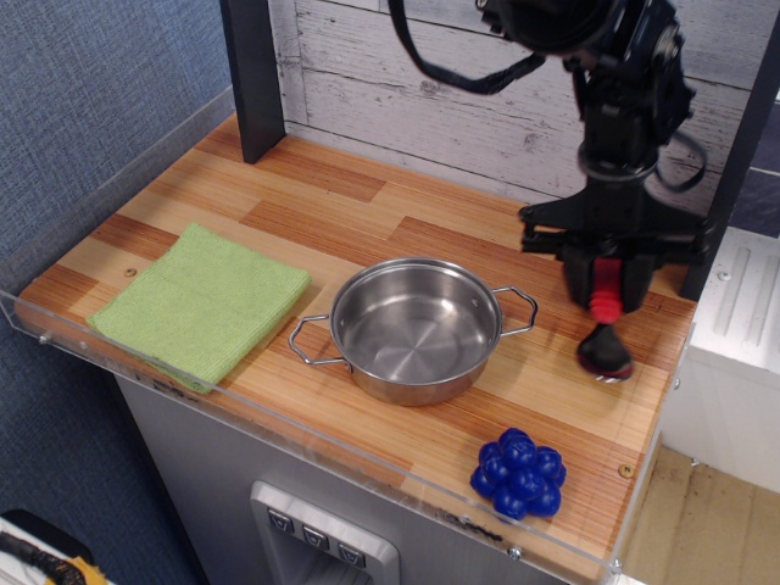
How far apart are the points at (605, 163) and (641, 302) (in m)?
0.103
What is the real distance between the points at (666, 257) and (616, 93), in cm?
10.8
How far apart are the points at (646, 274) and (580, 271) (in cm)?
3.7
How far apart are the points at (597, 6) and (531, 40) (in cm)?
2.9
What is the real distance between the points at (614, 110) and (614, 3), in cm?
9.8
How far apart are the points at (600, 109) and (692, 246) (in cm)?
10.7
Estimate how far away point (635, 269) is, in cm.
42.1
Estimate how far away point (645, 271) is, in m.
0.420
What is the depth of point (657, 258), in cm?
41.3
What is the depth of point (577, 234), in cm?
42.7
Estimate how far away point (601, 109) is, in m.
0.358
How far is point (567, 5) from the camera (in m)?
0.253
